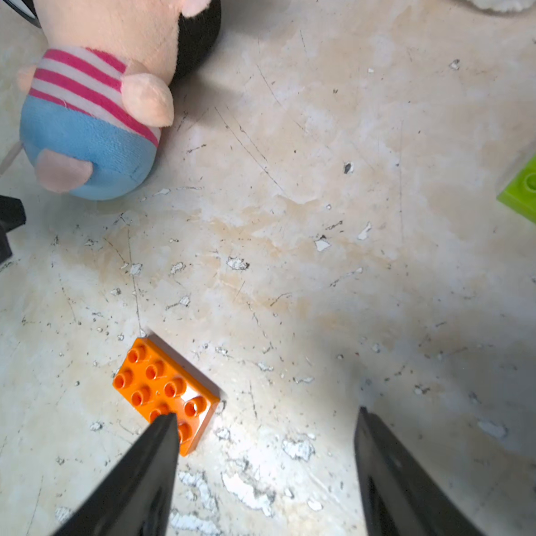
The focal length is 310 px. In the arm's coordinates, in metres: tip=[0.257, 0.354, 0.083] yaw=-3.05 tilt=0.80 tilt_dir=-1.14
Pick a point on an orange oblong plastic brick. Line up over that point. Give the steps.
Orange oblong plastic brick: at (154, 384)
Where the gripper would land: (298, 401)
Offset right in the image ≈ -0.082 m
Offset up in the image ≈ 0.006 m
Image right, in the arm's axes = (cos(yaw), sin(yaw)) = (cos(-3.05), sin(-3.05)) = (-0.996, -0.091)
Image up, in the arm's axes = (-sin(yaw), cos(yaw)) = (0.091, -0.996)
Move = offset right · image right + offset up · image up = -0.082 · (-0.996, -0.091) + 0.006 · (0.091, -0.996) = (0.082, 0.001) m
Target = tip + move = (0.257, 0.354) + (0.082, 0.001) = (0.339, 0.355) m
Length of the move = √(0.082² + 0.001²) = 0.082 m
Lined up before moving (within 0.02 m)? 0.082 ≥ 0.02, so no
